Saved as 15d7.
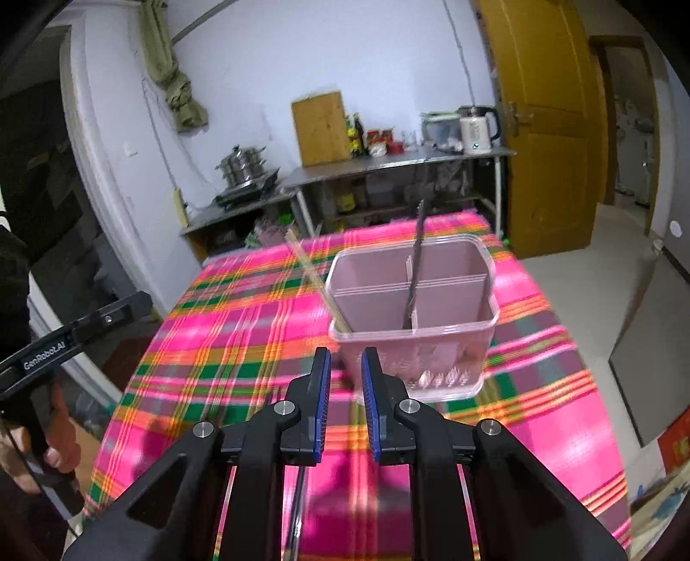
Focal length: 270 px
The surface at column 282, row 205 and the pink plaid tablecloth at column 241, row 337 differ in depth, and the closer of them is the pink plaid tablecloth at column 241, row 337.
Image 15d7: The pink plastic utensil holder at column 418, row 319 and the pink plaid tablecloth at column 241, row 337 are 0.30 m apart.
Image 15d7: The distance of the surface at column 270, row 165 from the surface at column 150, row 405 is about 1.60 m.
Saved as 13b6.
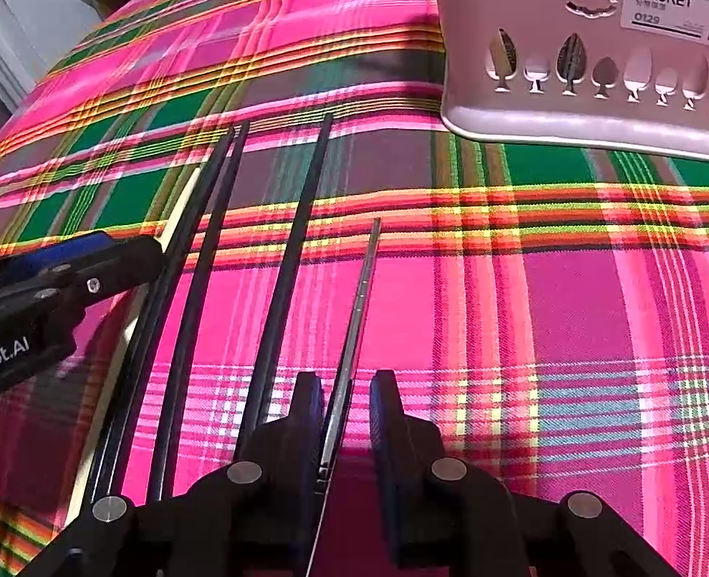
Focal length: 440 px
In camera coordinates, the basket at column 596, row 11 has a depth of 0.11 m.
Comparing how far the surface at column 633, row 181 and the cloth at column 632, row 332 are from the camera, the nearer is the cloth at column 632, row 332.
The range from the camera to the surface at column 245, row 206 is 0.18 m.
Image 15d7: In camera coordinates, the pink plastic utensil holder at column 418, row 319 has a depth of 0.26 m.
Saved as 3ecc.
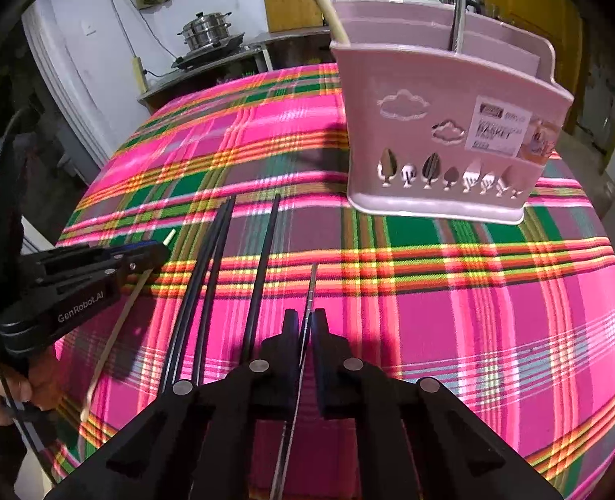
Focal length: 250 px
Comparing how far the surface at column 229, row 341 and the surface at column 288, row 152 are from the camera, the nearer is the surface at column 229, row 341.
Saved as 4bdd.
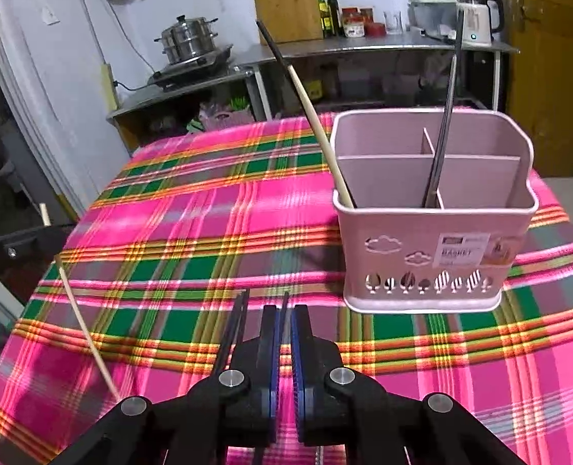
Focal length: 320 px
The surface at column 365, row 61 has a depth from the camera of 1.36 m.
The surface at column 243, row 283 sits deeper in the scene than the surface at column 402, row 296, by 0.07 m.
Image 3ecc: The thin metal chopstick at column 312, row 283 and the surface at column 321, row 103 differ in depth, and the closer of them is the thin metal chopstick at column 312, row 283.
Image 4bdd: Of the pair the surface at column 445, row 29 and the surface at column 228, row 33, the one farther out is the surface at column 228, row 33.
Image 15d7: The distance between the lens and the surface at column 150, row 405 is 0.34 m.
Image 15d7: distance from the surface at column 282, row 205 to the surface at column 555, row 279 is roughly 1.65 m
